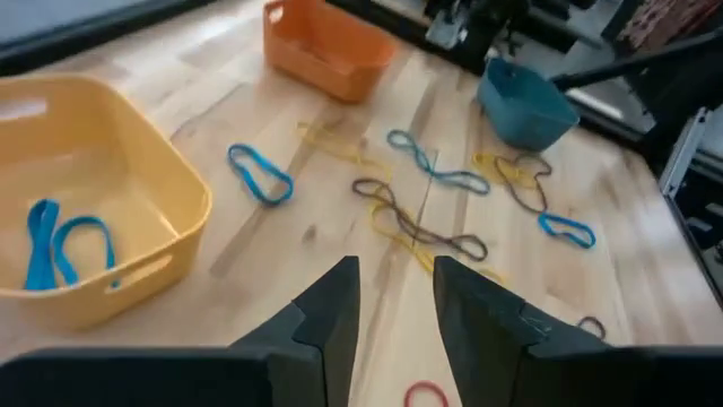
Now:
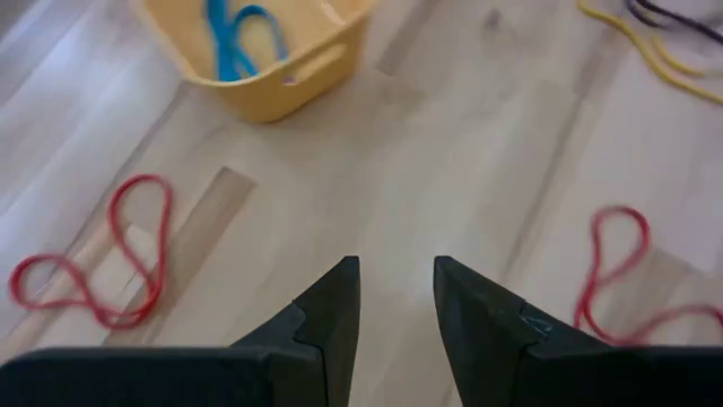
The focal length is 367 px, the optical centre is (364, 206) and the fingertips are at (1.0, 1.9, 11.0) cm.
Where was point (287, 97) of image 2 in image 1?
[106, 304]
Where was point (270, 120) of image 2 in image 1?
[82, 327]
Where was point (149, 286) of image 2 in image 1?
out of view
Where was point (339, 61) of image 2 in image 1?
[169, 268]
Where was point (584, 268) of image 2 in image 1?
out of view
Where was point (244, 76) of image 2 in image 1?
[60, 284]
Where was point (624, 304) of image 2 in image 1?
out of view
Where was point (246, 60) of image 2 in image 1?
[68, 268]
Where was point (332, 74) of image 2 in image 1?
[160, 280]
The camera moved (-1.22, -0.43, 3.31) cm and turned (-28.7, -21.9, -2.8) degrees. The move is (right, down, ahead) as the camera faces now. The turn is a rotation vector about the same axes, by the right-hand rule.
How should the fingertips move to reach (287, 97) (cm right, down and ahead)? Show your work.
Match in image 1: (106, 304)
Lens distortion: small
Corrected for the turn = (106, 304) rotated by (28.7, 21.9, 2.8) degrees = (280, 106)
Shift in y = 106 − 97 = 9 px, too small to triangulate
Depth ≈ 18.6 cm
Right of the camera = (x − centre x) × depth / focal length = (287 − 364) × 18.6 / 367 = -3.9 cm
Down from the camera = (y − centre y) × depth / focal length = (97 − 206) × 18.6 / 367 = -5.5 cm
Offset = (right, down, depth) − fingertips = (-3.9, -5.5, 18.6) − (1.0, 1.9, 11.0) = (-4.9, -7.4, 7.6) cm
Between the fingers? no
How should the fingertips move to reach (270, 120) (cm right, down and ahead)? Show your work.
Match in image 1: (82, 327)
Lens distortion: small
Corrected for the turn = (82, 327) rotated by (28.7, 21.9, 2.8) degrees = (266, 124)
Shift in x = 266 − 270 = -4 px, too small to triangulate
Depth ≈ 20.5 cm
Right of the camera = (x − centre x) × depth / focal length = (270 − 364) × 20.5 / 367 = -5.3 cm
Down from the camera = (y − centre y) × depth / focal length = (120 − 206) × 20.5 / 367 = -4.8 cm
Offset = (right, down, depth) − fingertips = (-5.3, -4.8, 20.5) − (1.0, 1.9, 11.0) = (-6.3, -6.7, 9.5) cm
Between the fingers? no
